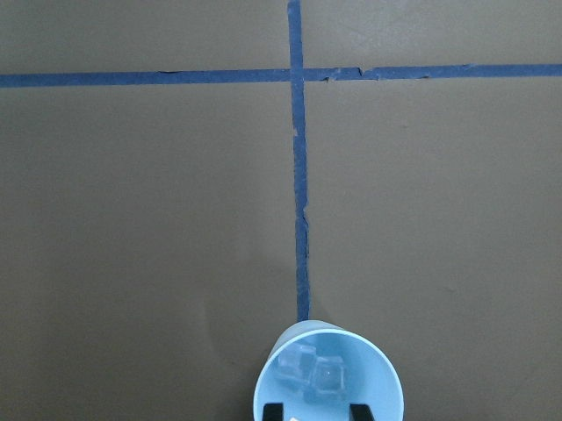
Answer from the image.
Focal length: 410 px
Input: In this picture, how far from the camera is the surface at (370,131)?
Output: 30.5 cm
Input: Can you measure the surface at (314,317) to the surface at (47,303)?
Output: 19.1 cm
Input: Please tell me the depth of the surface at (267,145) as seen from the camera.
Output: 30.2 cm
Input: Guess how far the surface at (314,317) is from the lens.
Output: 29.4 cm
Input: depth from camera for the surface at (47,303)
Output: 28.9 cm
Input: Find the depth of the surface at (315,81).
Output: 30.7 cm
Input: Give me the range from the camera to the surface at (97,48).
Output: 30.4 cm
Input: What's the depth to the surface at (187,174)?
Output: 29.9 cm
